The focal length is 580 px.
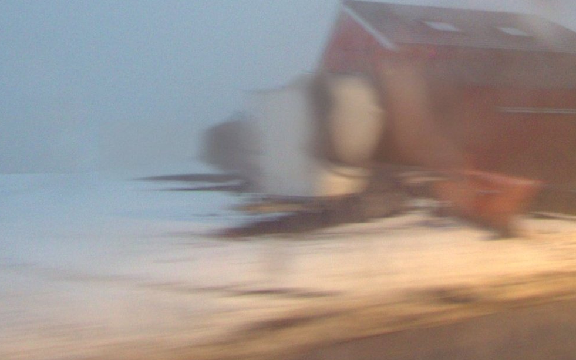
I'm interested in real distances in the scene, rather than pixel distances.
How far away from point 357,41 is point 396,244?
14.9 meters

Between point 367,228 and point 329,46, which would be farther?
point 329,46

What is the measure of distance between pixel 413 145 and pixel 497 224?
355 cm

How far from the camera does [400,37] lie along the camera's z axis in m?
18.3

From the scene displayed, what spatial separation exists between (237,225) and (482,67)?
44.3 ft

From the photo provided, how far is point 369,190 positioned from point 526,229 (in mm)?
2724

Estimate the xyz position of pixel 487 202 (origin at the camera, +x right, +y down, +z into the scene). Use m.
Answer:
(3.17, 0.35, 8.97)

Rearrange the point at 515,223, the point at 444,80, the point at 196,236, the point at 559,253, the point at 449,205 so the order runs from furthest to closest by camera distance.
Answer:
the point at 444,80, the point at 449,205, the point at 196,236, the point at 515,223, the point at 559,253

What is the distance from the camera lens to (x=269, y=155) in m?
10.2

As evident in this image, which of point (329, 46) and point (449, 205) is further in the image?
point (329, 46)

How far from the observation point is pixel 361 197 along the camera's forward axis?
9947 millimetres

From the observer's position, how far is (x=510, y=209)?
826 centimetres

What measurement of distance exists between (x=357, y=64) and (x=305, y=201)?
12.6 metres

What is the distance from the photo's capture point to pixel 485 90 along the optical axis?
20.1 meters

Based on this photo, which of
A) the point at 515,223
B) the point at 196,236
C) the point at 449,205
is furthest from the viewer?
the point at 449,205

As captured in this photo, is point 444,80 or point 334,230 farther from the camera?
point 444,80

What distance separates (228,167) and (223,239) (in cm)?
1165

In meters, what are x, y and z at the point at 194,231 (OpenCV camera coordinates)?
(-1.52, 0.80, 9.73)

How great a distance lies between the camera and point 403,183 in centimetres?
1092

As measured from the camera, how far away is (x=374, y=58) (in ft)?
64.2

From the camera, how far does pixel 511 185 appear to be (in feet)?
27.3

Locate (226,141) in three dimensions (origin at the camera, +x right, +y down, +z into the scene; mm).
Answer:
(-2144, -1341, 20739)

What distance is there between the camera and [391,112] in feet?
35.8
